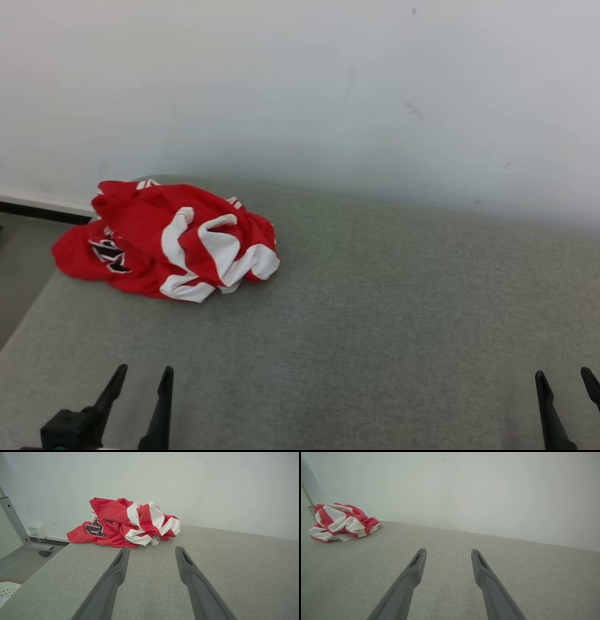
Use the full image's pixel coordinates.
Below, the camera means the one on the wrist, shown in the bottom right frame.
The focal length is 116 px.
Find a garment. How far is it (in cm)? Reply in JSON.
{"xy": [340, 522], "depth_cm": 30.9}
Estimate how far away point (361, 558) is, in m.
0.268
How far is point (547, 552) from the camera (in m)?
0.283
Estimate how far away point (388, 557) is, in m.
0.265
